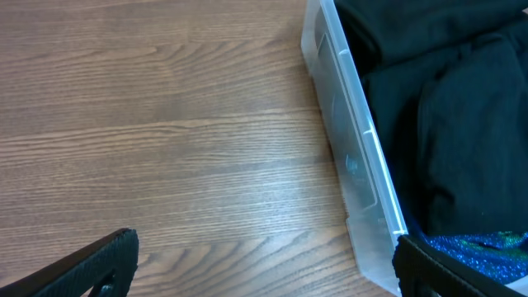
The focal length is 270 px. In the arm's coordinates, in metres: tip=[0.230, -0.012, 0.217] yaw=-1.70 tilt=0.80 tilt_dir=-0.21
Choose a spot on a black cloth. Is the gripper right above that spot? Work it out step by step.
Black cloth: at (439, 49)
Where the gripper would land: (247, 244)
Error right in the picture ~ 0.182 m
Error up in the picture ~ 0.183 m
Picture right, in the arm's axes = (cos(yaw), sin(yaw)) = (cos(-1.70), sin(-1.70)) = (-0.129, -0.992)
Picture up, in the arm's axes = (-sin(yaw), cos(yaw)) = (0.992, -0.129)
Move = error right * picture right + error up * picture up = 0.182 * (-0.129, -0.992) + 0.183 * (0.992, -0.129) = (0.158, -0.204) m
New position = tip + move = (0.230, -0.012) + (0.158, -0.204) = (0.388, -0.216) m
Distance to move = sqrt(0.158**2 + (-0.204)**2) = 0.258 m
Lined up (within 0.02 m)? 0.258 >= 0.02, so no
